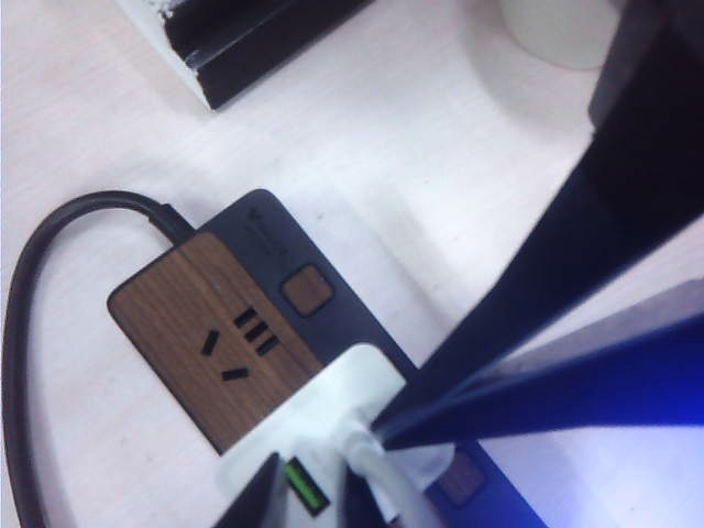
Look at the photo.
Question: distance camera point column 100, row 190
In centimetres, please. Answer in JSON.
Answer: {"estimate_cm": 21.0}

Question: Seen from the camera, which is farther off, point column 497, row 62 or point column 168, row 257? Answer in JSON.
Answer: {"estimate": "point column 497, row 62"}

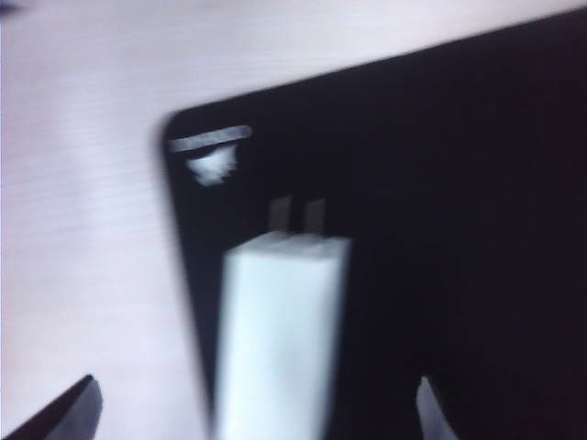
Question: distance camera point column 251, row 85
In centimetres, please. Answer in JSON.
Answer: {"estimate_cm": 17.5}

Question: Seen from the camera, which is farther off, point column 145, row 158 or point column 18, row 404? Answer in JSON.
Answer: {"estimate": "point column 18, row 404"}

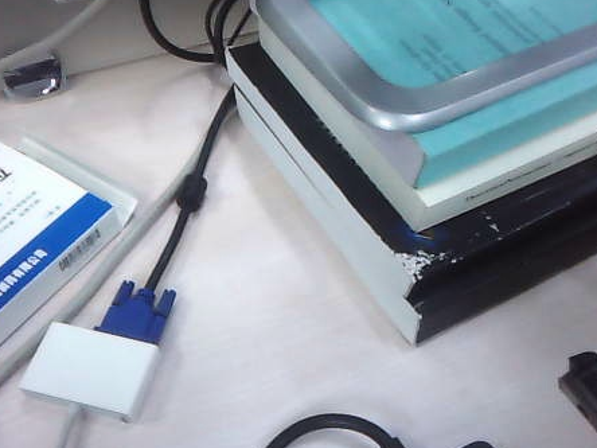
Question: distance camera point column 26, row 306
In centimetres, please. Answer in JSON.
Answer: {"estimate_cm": 33.0}

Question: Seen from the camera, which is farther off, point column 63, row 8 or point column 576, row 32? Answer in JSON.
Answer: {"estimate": "point column 63, row 8"}

